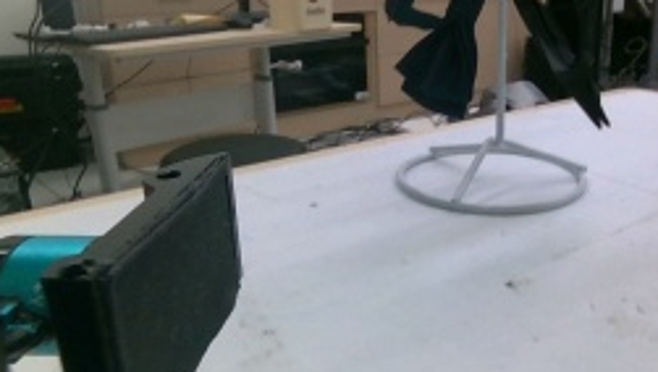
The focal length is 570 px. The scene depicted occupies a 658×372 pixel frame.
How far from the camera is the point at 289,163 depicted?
0.471m

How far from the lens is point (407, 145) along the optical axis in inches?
19.62

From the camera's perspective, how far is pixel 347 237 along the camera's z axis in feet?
1.093

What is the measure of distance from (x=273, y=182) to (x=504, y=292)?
21.5cm

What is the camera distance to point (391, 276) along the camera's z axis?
288 millimetres

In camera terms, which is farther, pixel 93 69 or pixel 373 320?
pixel 93 69

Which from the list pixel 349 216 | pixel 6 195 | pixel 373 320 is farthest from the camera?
pixel 6 195

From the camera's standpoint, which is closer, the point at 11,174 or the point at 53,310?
the point at 53,310

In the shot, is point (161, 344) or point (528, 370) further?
point (528, 370)

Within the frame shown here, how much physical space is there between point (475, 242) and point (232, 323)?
138 millimetres

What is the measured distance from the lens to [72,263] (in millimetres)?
68

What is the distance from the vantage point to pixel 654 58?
3221 mm

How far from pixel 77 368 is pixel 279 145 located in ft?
4.123

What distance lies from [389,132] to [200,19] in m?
1.364

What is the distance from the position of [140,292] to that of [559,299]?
227mm

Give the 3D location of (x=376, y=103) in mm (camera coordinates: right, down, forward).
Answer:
(263, -447, 3057)

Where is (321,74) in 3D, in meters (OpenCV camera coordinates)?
(-0.030, -0.574, 2.940)

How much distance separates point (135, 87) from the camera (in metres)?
2.561

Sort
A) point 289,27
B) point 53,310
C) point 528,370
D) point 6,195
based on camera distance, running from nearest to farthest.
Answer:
1. point 53,310
2. point 528,370
3. point 6,195
4. point 289,27

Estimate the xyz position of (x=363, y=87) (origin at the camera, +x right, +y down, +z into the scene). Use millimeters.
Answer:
(192, -531, 3062)

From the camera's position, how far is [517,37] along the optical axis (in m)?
3.233

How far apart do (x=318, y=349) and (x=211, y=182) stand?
16.2 centimetres

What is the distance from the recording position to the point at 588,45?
287 mm
